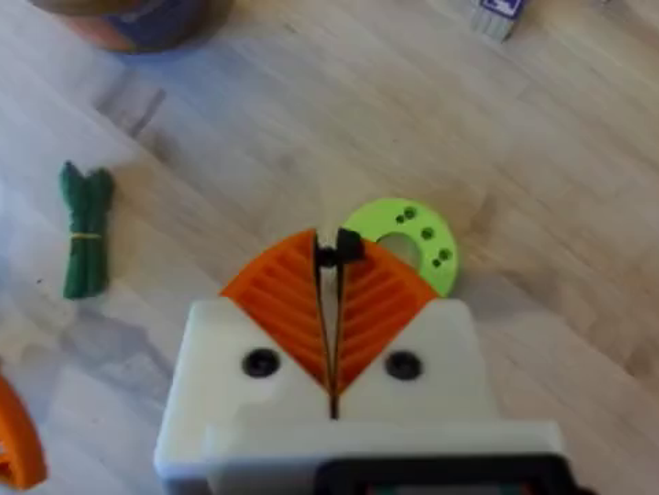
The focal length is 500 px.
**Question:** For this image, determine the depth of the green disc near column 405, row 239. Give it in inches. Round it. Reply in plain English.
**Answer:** Its depth is about 14 inches.

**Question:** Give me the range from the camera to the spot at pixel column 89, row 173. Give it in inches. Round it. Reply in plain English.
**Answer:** The camera is 15 inches from the spot at pixel column 89, row 173.

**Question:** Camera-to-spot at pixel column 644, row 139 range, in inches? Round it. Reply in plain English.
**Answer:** It's 15 inches away.

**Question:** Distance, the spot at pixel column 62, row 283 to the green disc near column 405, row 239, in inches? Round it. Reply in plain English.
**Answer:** Estimated: 10 inches.

